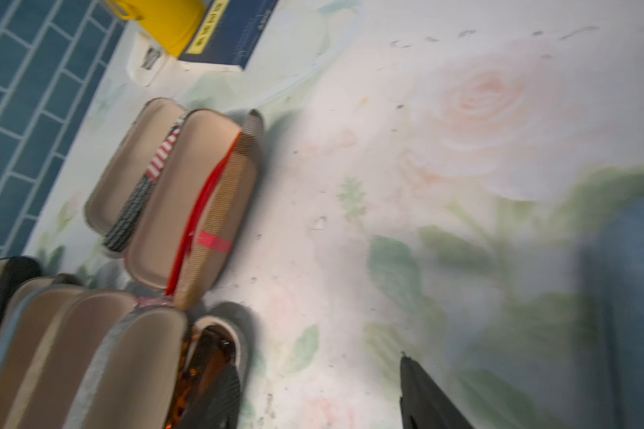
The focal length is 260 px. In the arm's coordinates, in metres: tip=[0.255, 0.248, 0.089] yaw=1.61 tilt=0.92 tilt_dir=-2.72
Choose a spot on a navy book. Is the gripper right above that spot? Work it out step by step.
Navy book: pixel (221, 46)
Spot straight below the gripper: (374, 353)
Offset right in the image ~ -0.168 m
Offset up in the image ~ 0.324 m
Image right, in the arm's axes = (cos(yaw), sin(yaw)) = (cos(1.61), sin(1.61)) = (-0.039, 0.999)
Image up, in the arm's axes = (-sin(yaw), cos(yaw)) = (-0.999, -0.039)
Move = offset right * image right + offset up * image up = -0.168 * (-0.039, 0.999) + 0.324 * (-0.999, -0.039) = (-0.317, -0.180) m
Goal = tip + move = (0.255, 0.248) + (-0.317, -0.180) = (-0.062, 0.068) m
Distance to move = sqrt((-0.317)**2 + (-0.180)**2) = 0.365 m
Lined up (within 0.02 m)? 0.365 >= 0.02, so no
